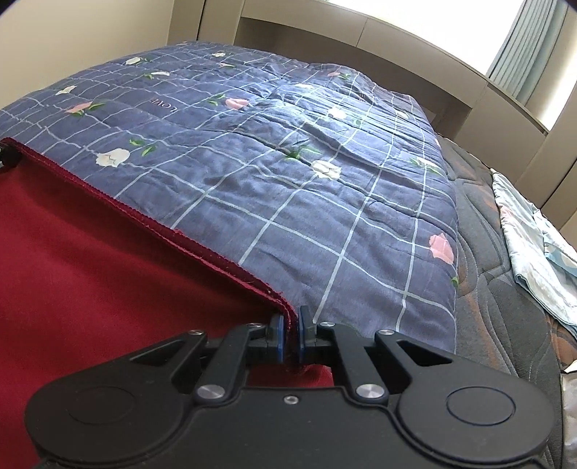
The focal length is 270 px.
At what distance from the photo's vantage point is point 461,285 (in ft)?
1.047

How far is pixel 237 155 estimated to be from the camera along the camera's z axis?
0.308 metres

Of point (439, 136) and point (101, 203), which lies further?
point (439, 136)

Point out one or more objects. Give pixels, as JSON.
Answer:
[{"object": "pale folded cloth", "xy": [535, 252]}]

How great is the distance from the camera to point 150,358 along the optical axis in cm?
7.0

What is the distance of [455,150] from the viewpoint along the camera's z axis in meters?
0.768

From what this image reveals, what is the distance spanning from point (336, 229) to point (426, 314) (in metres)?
0.118

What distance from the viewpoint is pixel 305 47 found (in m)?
1.379

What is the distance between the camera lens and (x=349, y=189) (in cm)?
31.8

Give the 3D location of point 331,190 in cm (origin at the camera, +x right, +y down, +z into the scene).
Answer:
(4.9, -5.1, 30.7)

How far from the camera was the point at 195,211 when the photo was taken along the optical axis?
0.760 ft

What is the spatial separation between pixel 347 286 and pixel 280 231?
7.4cm

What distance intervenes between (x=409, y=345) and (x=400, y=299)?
154mm

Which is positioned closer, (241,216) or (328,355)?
(328,355)

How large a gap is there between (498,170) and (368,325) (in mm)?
1553

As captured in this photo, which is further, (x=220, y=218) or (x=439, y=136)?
(x=439, y=136)

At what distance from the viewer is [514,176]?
44.46 inches

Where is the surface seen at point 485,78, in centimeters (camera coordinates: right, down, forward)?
(99.0, -81.2, 93.2)
